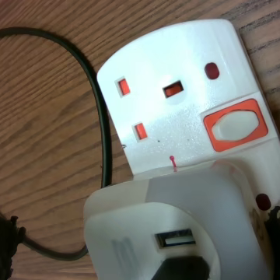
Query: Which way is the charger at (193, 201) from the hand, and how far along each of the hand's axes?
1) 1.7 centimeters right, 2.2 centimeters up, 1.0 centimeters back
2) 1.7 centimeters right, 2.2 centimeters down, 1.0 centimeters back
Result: 1
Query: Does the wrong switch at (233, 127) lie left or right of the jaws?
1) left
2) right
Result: 2
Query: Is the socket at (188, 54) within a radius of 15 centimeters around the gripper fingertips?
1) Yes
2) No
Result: 1
